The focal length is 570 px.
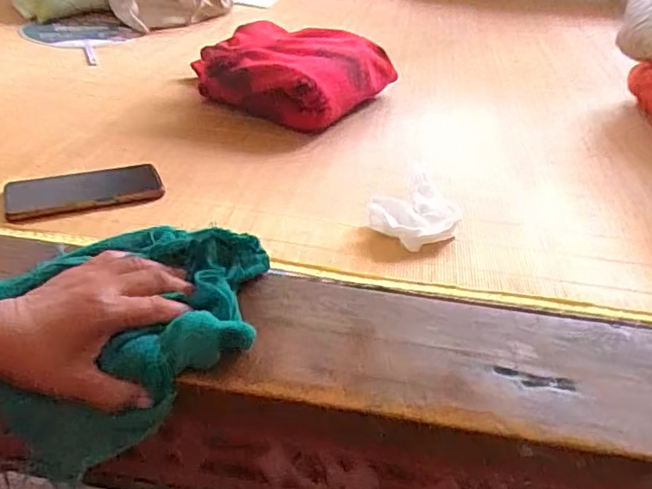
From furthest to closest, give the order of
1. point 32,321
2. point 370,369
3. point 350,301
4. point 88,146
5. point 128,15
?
point 128,15 > point 88,146 > point 350,301 > point 370,369 > point 32,321

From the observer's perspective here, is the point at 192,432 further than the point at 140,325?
Yes

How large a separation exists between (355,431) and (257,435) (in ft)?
0.257

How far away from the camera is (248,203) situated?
2.183 ft

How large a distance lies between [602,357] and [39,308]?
422 mm

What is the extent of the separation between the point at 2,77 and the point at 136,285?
0.790 m

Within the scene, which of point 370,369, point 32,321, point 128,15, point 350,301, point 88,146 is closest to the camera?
point 32,321

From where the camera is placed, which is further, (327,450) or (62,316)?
(327,450)

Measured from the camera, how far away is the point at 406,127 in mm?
920

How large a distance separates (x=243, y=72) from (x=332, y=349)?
561 millimetres

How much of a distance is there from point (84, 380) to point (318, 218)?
305 millimetres

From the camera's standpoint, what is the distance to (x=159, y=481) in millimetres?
516

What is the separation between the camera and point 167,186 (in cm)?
68.3

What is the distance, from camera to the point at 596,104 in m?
1.127

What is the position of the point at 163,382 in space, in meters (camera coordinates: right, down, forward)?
(-0.113, 0.096, 0.409)

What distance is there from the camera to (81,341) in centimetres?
39.3

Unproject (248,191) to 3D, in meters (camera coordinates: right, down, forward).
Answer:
(-0.093, -0.065, 0.692)

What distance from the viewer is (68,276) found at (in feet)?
1.389

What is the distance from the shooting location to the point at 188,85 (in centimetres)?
100.4

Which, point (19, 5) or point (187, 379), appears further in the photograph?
point (19, 5)

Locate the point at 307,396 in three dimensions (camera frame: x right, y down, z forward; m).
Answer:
(-0.012, 0.105, 0.405)

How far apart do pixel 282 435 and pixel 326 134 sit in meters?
0.500

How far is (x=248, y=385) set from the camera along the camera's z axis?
0.408 meters
